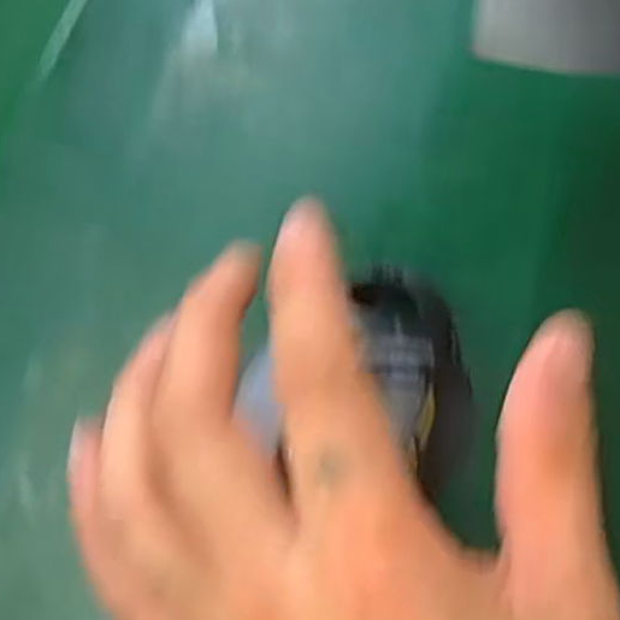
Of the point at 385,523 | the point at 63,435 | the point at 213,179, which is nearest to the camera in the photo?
the point at 385,523

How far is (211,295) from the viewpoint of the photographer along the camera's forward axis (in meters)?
0.22

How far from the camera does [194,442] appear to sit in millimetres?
203

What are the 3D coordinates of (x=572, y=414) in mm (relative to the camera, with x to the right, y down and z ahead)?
(63, 25, 206)

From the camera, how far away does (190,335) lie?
0.21 metres

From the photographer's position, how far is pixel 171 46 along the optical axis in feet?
1.17

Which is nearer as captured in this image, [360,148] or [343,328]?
[343,328]

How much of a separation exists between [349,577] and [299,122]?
0.22 m

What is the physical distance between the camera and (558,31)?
21.5 cm

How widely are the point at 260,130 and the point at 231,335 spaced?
0.513 ft

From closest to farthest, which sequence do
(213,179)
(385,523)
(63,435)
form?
1. (385,523)
2. (63,435)
3. (213,179)

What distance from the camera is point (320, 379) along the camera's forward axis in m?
0.19

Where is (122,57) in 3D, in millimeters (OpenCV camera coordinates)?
(-80, -108, 353)

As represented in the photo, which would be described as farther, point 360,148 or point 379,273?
point 360,148

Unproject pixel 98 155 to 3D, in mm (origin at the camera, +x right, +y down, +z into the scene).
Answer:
(-88, -64, 344)

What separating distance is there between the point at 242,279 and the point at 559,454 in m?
0.09

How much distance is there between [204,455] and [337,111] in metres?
0.20

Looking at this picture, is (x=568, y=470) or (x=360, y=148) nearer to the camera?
(x=568, y=470)

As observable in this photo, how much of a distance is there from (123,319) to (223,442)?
0.438 feet

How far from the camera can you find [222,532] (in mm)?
198

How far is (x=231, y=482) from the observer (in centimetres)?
19.9

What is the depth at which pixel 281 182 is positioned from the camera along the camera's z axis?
348 millimetres
